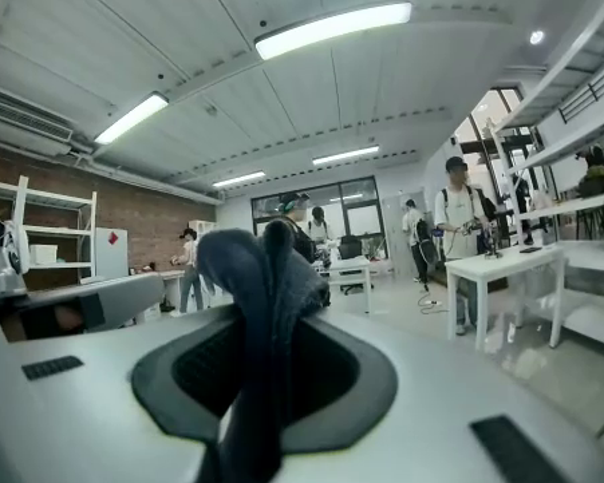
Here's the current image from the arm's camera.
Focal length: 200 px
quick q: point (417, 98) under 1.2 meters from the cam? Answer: no
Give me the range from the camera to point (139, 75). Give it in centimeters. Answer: The depth is 119.1 centimeters.
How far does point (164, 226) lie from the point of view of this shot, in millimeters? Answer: Around 3828 millimeters.
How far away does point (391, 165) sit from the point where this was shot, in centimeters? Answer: 467.9 centimeters, roughly.
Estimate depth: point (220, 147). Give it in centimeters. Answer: Somewhere near 312.0 centimeters.
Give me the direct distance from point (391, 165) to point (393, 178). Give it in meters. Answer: It comes to 0.332 meters.
